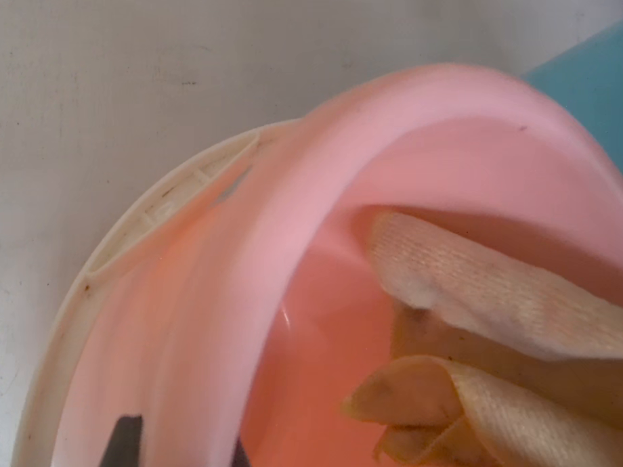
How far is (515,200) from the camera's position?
6.68 inches

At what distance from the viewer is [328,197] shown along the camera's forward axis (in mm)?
88

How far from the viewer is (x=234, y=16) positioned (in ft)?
1.119

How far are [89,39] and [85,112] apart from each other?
0.168ft

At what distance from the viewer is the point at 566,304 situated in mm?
160

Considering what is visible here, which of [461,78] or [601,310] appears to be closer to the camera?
[461,78]

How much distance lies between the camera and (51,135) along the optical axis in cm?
25.7

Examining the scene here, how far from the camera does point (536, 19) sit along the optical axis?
1.709 ft

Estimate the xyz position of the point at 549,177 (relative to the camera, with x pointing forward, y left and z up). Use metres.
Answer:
(0.161, -0.067, 0.017)

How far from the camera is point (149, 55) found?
300mm

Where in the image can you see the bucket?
(336, 130)

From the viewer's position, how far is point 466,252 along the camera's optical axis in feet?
0.529

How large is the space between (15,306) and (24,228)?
44 millimetres

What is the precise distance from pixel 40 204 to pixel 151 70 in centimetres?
11.9

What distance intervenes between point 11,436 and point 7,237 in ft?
0.349

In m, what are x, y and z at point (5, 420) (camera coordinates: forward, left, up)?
(0.230, 0.170, -0.101)
